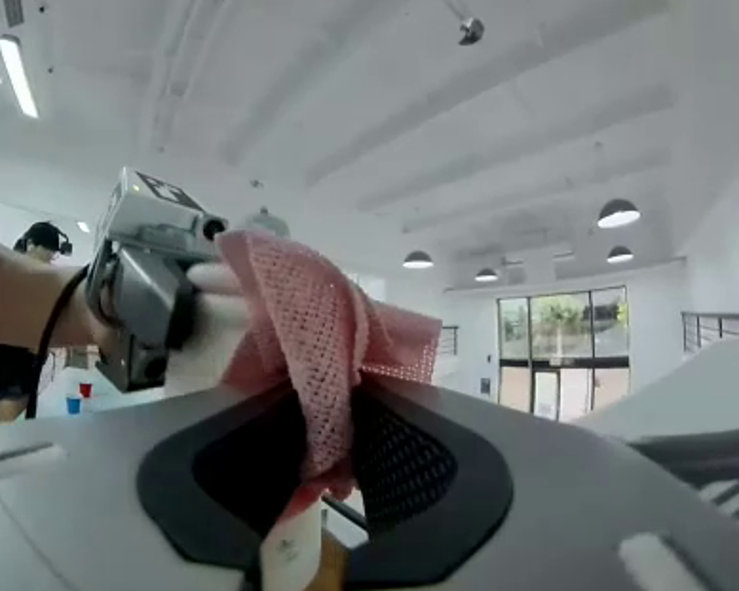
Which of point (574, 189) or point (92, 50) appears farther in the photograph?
point (574, 189)

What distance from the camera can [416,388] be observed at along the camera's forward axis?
101mm

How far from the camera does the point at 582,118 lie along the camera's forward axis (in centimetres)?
279.7

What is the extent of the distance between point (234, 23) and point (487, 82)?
2652 millimetres

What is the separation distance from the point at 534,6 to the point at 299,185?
425.0 cm

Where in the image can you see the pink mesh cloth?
(310,310)

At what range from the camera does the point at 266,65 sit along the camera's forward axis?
2165 millimetres

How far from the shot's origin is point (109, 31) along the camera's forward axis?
4.106ft

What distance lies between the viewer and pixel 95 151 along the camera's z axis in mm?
2775

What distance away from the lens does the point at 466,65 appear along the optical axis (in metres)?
2.299

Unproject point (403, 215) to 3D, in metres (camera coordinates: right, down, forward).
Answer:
(0.714, -1.594, 5.665)

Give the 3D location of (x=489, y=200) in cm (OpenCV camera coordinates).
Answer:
(223.5, -166.4, 493.9)

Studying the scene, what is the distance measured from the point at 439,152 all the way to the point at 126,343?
4395 mm

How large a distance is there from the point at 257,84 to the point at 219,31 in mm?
781

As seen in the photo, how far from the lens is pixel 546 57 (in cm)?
207.1

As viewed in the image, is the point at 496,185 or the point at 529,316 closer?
the point at 496,185

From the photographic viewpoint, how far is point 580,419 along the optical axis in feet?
19.461

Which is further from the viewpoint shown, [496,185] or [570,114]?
[496,185]
